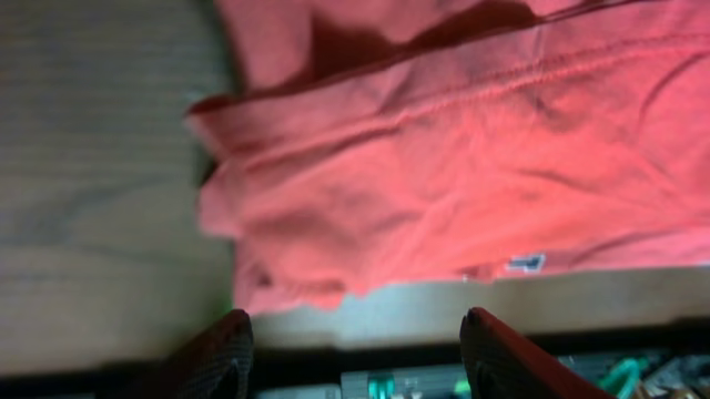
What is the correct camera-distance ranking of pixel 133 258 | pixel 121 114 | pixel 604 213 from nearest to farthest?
pixel 121 114, pixel 604 213, pixel 133 258

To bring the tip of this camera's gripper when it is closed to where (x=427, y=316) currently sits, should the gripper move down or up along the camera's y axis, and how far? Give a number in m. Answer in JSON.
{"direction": "down", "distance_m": 0.059}

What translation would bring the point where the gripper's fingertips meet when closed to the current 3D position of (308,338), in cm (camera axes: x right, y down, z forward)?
(-3.9, 8.0, 20.0)

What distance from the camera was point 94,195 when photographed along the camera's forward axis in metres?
0.178

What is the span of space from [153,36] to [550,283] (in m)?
0.287

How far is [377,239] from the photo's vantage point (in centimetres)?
15.4

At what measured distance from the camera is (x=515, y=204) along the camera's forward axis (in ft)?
0.531

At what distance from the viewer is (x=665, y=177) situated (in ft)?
0.559

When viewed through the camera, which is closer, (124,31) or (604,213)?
(124,31)

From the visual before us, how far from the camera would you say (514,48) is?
12.4 cm

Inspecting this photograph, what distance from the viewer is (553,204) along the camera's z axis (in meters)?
0.166

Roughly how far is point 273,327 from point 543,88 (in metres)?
0.243

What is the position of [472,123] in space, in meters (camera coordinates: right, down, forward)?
(0.042, -0.028, 0.133)

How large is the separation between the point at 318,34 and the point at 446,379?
31.6cm

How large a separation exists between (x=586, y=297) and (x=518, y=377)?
274 mm

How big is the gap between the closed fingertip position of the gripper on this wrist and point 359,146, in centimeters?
6.4

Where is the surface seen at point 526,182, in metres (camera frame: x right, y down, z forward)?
(0.072, -0.008, 0.155)

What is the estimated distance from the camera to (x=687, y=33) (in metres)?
0.130

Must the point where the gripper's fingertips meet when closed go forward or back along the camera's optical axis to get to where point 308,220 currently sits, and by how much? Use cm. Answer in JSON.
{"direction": "forward", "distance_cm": 5.1}

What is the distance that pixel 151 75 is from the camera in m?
0.140

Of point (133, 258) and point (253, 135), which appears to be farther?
point (133, 258)

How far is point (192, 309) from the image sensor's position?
0.827 feet

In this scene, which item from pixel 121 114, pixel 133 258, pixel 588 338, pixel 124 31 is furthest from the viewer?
pixel 588 338

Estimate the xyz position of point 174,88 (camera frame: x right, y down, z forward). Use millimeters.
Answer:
(-74, -45, 145)

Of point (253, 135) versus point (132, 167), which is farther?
point (132, 167)

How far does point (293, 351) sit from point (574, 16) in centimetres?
29.8

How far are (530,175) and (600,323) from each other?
0.253 metres
